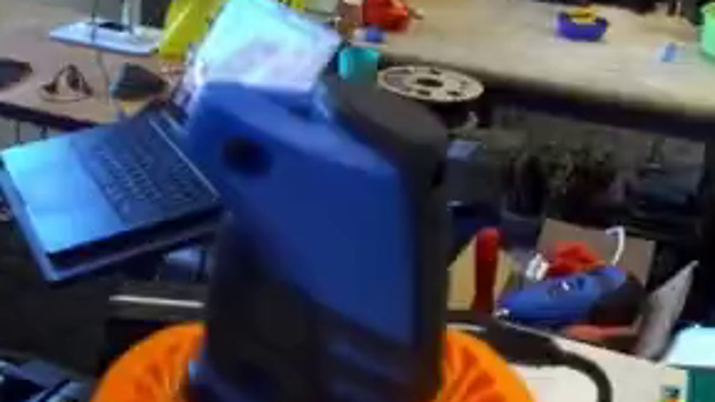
Input: Please compute the straight-line distance between pixel (656,368) and pixel (83,184). I need it in cm.
Output: Close to 69.0 cm.
Input: nearer the camera? pixel (649,48) or pixel (83,184)
Output: Should be pixel (83,184).
Input: What's the distance from my viewpoint to pixel (512,294), in cm?
Output: Pixel (512,294) sits about 102.5 cm away.
